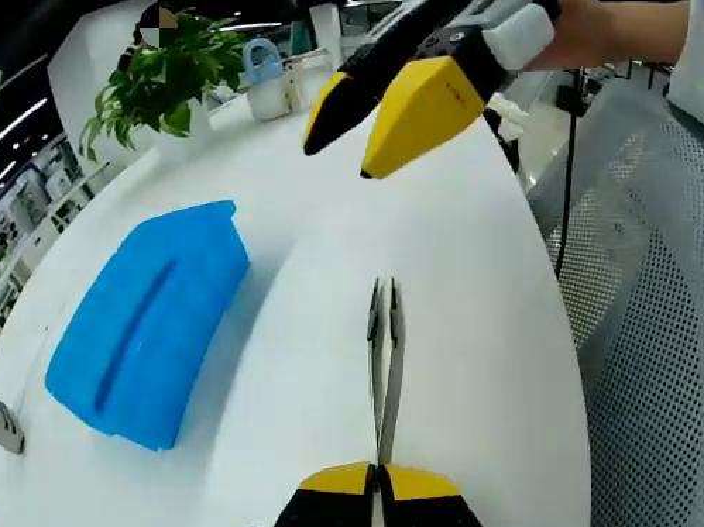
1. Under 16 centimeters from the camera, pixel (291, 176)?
nope
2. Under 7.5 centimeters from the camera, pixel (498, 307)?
nope
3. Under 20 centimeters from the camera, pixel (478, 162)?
nope
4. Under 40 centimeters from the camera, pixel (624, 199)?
yep
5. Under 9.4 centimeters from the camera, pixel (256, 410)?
nope
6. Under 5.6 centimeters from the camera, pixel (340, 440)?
nope
